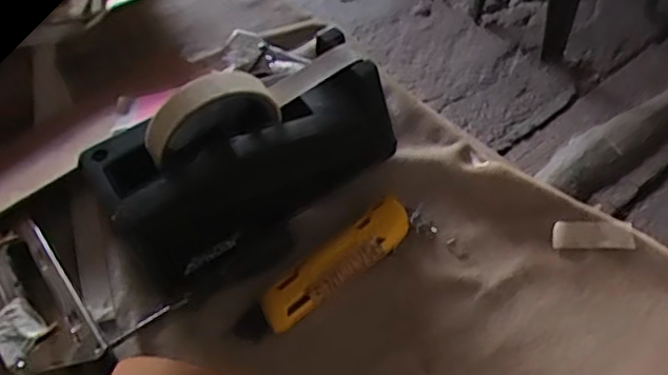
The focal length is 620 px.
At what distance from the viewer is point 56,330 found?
0.384m

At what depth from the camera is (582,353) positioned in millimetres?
382

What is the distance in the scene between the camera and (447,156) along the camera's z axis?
479 mm

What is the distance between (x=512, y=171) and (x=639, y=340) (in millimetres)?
143

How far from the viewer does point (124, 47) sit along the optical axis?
58.1cm

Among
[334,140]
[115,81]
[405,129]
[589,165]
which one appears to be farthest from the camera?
[589,165]

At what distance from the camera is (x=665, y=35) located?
186.8 centimetres

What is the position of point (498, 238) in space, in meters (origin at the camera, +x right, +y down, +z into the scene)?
(0.117, 0.036, 0.441)

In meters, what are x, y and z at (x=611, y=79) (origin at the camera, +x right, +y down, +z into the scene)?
(0.776, -0.302, 1.731)

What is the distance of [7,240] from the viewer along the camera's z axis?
0.437 metres

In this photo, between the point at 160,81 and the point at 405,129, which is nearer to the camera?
the point at 405,129

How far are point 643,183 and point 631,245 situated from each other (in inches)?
45.05

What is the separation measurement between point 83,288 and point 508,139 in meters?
1.326

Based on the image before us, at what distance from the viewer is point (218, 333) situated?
409mm

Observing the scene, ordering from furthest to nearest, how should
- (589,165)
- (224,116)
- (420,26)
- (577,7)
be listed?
1. (420,26)
2. (577,7)
3. (589,165)
4. (224,116)

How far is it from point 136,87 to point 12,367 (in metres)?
0.305

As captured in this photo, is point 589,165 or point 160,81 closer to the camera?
point 160,81

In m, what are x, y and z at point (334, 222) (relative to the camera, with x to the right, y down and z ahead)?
(0.000, 0.026, 0.462)

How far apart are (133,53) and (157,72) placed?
28mm

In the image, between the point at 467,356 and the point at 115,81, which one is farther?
the point at 115,81

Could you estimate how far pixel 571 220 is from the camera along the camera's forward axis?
43.3 cm

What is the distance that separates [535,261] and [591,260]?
0.038 meters

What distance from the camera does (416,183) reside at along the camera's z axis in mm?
467
